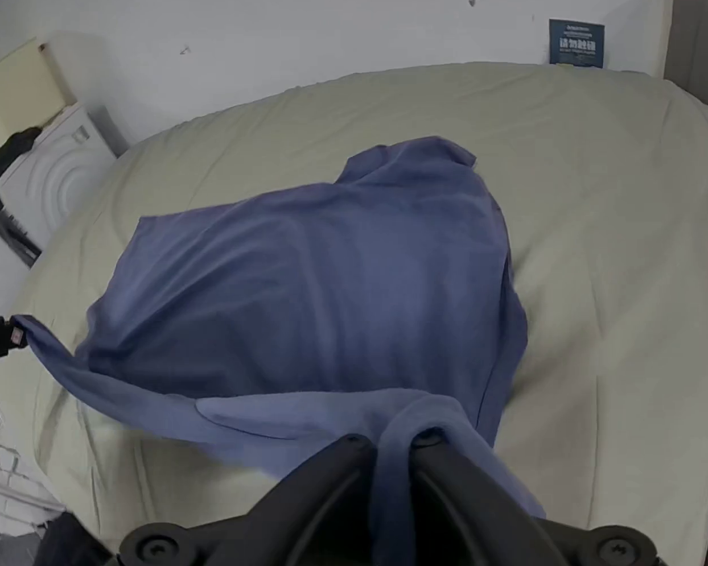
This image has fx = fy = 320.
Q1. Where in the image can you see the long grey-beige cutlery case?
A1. Not visible.

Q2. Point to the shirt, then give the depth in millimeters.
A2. [316, 273], 349 mm

